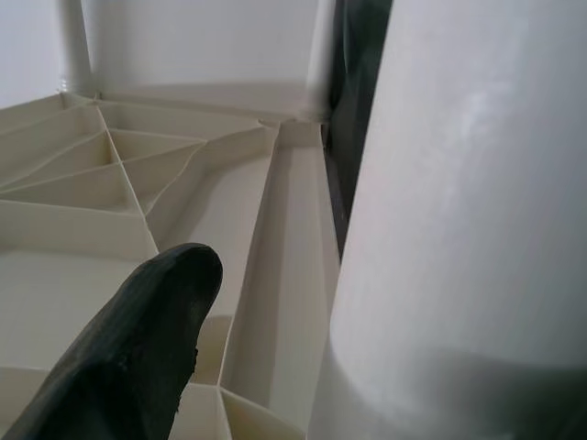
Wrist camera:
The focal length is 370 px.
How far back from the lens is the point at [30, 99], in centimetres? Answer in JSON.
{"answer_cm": 46.4}
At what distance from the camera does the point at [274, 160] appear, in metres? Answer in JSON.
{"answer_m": 0.391}
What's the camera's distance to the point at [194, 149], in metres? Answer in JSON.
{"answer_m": 0.315}
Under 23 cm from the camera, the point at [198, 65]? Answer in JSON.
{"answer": false}
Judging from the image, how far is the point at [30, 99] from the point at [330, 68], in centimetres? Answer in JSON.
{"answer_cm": 37.4}
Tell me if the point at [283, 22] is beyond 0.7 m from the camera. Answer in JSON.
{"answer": false}
